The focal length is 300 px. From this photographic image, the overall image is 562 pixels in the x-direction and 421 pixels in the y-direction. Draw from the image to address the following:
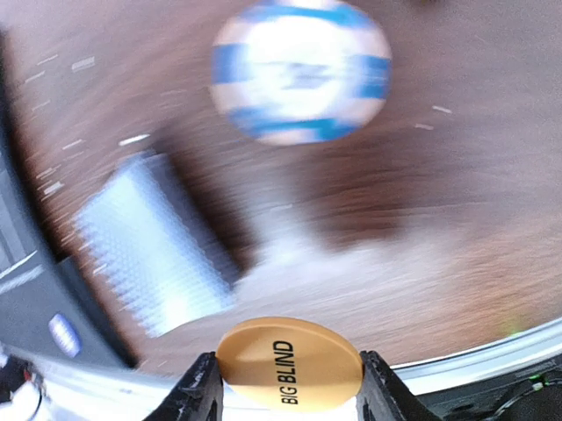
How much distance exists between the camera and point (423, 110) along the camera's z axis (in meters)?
0.114

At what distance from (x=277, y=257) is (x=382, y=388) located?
93mm

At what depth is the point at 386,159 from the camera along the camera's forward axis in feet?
0.408

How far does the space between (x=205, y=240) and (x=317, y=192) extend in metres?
0.059

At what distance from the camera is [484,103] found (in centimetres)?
10.5

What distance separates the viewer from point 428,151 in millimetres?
119

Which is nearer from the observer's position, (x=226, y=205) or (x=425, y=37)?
(x=425, y=37)

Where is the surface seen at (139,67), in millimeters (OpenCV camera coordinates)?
(-79, -76, 136)

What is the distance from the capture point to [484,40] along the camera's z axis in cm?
9.6

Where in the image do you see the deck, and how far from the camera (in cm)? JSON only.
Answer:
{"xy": [154, 263], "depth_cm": 13.3}

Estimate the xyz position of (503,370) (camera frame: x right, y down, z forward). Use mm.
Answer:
(150, 111, 145)

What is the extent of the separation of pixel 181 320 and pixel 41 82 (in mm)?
197

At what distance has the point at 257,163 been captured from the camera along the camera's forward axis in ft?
0.455

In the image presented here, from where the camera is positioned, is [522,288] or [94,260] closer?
[522,288]

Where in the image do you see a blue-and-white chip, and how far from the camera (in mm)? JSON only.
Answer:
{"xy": [301, 70], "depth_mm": 67}

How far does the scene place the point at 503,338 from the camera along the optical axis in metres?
0.138

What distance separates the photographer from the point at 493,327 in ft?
0.450

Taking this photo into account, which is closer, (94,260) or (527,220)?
(527,220)

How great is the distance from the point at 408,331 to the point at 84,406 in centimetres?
51.0
